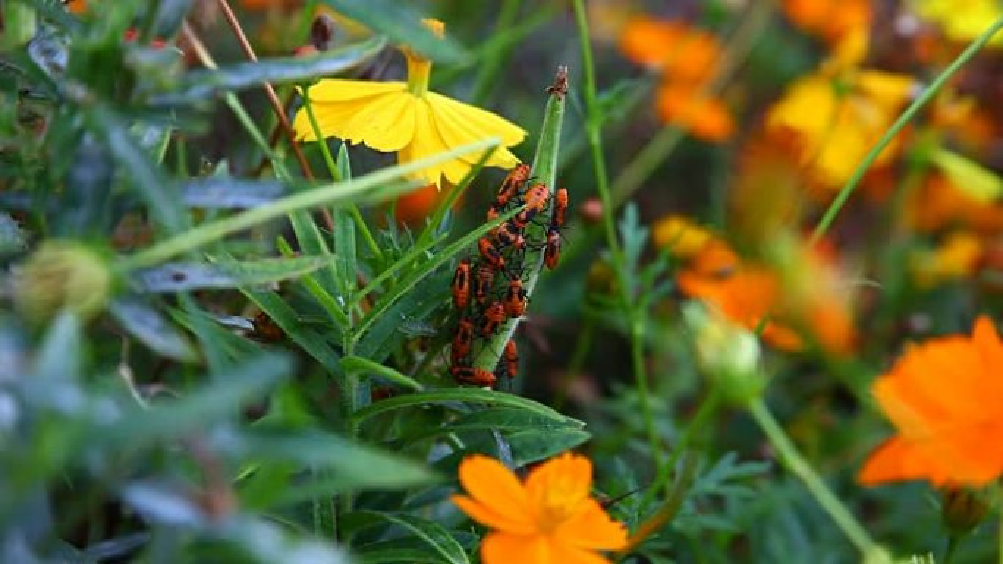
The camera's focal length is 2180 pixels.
The range from the camera to the yellow flower at <408, 120> is 18.9 inches.
End to end, the yellow flower at <408, 120> spans about 1.9 inches.
